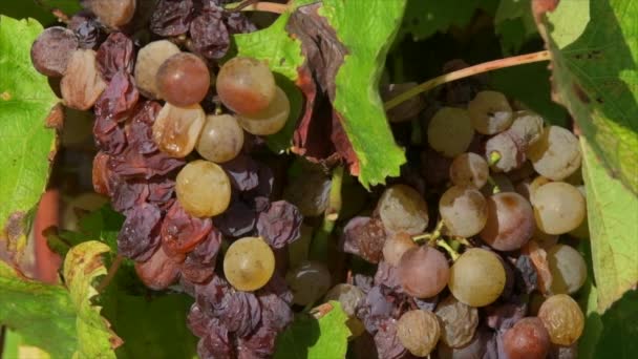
grip width for the grape stem at [467, 74] ... 0.1 inches
camera-to-grape stem at [467, 74] distance ... 15.9 inches
the green leaf at [610, 229] camera distance ... 15.7 inches
